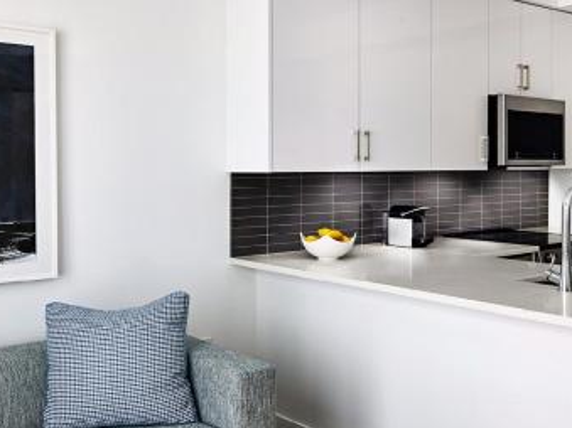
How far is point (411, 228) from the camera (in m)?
3.97
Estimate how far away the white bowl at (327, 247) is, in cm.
352.7
